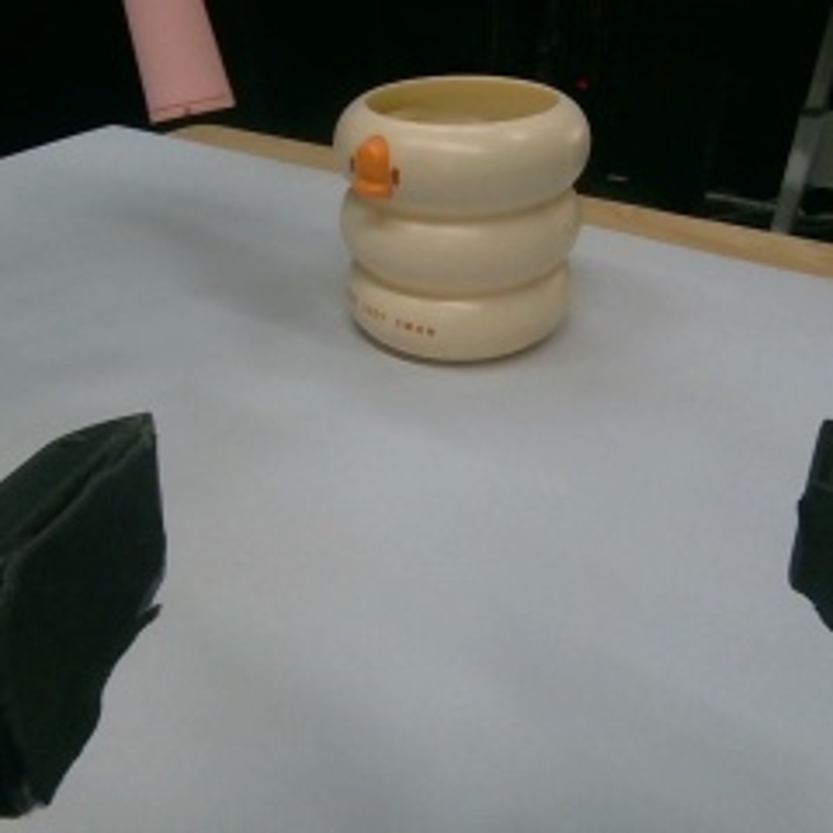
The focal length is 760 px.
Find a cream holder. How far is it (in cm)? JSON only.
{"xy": [459, 147], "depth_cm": 27.0}
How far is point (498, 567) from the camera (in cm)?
23.2
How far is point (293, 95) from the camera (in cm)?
142.9
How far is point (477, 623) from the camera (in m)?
0.215
